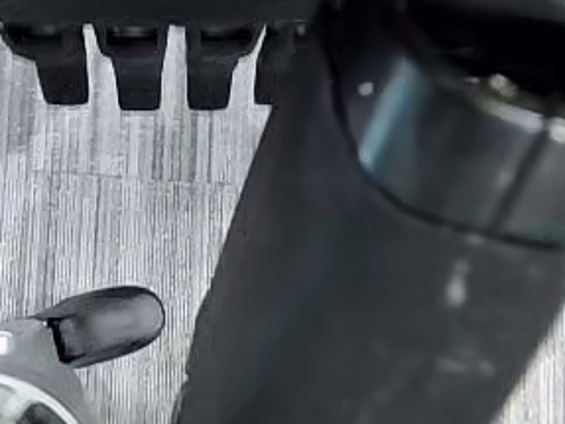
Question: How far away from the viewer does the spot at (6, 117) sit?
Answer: Maybe 0.589 metres.

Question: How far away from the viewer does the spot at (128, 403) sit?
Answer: Maybe 0.603 metres.

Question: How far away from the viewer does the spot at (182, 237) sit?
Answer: Maybe 0.633 metres.

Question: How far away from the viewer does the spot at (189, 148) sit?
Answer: Maybe 0.644 metres.

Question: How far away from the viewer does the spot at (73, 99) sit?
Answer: Maybe 0.150 metres.

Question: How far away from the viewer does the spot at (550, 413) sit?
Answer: Maybe 0.738 metres.

